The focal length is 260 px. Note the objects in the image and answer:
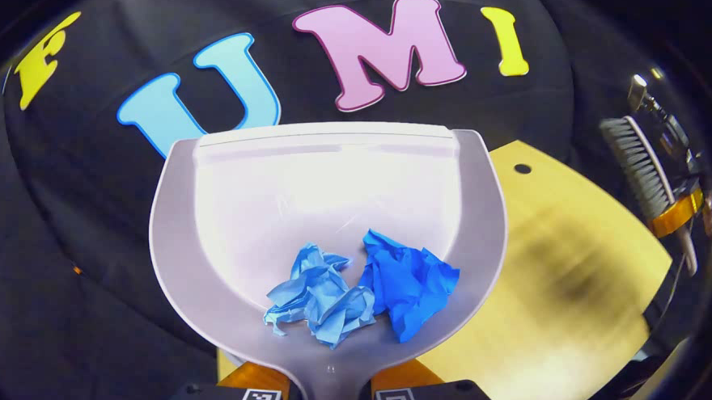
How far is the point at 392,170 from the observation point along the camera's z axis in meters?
0.16

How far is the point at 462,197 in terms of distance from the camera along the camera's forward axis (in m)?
0.16

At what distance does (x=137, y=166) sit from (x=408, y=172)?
1.530 feet

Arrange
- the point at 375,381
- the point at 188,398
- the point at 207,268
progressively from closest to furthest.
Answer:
the point at 188,398, the point at 375,381, the point at 207,268

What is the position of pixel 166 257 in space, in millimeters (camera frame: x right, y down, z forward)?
(-99, 31, 106)

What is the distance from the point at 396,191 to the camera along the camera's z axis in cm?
16.0

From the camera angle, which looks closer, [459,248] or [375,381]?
[375,381]

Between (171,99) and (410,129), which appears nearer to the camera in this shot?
(410,129)

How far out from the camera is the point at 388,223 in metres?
0.16

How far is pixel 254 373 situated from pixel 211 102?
42.2 cm

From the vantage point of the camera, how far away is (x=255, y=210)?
0.15 metres

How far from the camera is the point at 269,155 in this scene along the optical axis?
15.4 centimetres

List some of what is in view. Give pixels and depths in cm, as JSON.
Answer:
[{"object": "pale lilac dustpan", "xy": [264, 208], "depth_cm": 15.0}]

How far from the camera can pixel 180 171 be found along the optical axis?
0.442 feet

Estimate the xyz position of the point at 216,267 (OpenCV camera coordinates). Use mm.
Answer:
(-84, 45, 135)

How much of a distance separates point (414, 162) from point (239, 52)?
0.35 m

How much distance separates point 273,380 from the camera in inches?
2.98

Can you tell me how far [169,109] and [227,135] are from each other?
0.31m
